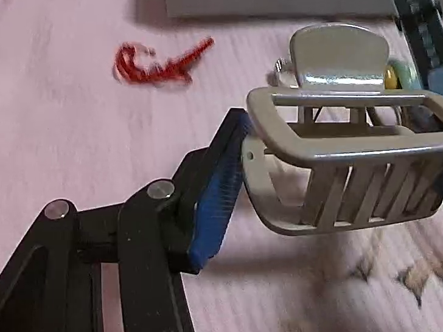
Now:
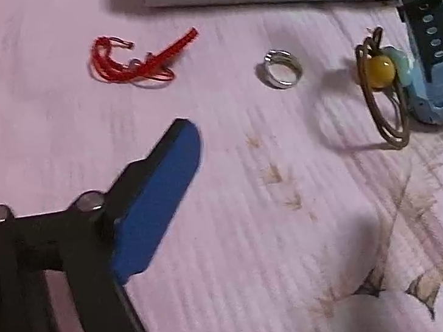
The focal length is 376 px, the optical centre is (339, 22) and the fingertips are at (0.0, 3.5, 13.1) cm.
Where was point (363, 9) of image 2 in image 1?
[370, 23]
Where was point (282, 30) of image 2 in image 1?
[292, 41]
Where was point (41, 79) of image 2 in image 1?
[65, 82]
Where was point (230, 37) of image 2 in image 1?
[244, 46]
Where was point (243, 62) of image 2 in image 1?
[254, 69]
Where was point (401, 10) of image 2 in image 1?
[398, 22]
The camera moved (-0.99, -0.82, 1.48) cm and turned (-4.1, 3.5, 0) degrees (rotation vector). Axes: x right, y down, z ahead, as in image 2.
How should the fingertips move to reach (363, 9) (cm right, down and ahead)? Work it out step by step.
Match in image 1: (370, 23)
Lens distortion: small
Corrected for the turn = (370, 23) rotated by (4.1, -3.5, 0) degrees = (347, -4)
Shift in x = 347 - 363 = -16 px
Pixels from centre = 347 - 339 = 8 px
Depth = (focal length * move right - pixels from centre * move ahead) / shift = (376 * (-0.99) - 8 * 1.48) / (-16) = (-372.24 - 11.84) / (-16) = -384.08 / (-16) = 24.0 cm
Right of the camera = (x - centre x) * depth / focal length = (363 - 339) * 24.0 / 376 = 1.5 cm
Down from the camera = (y - centre y) * depth / focal length = (9 - 22) * 24.0 / 376 = -0.8 cm
From the fingertips = (right, down, depth) - fingertips = (1.5, -0.8, 24.0) - (0.0, 3.5, 13.1) = (1.5, -4.3, 10.9) cm
Is that point where the fingertips would close? no
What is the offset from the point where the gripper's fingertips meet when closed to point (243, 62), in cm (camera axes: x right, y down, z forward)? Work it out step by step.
Match in image 1: (254, 69)
Lens distortion: small
Corrected for the turn = (254, 69) rotated by (4.1, -3.5, 0) degrees = (230, 42)
Shift in y = 42 - 62 = -20 px
Pixels from centre = 42 - 22 = 20 px
Depth = (focal length * move down - pixels from centre * move ahead) / shift = (376 * (-0.82) - 20 * 1.48) / (-20) = (-308.32 - 29.6) / (-20) = -337.92 / (-20) = 16.9 cm
Right of the camera ~ -4.5 cm
Down from the camera ~ 1.9 cm
From the fingertips = (right, down, depth) - fingertips = (-4.5, 1.9, 16.9) - (0.0, 3.5, 13.1) = (-4.5, -1.6, 3.8) cm
Is that point where the fingertips would close? no
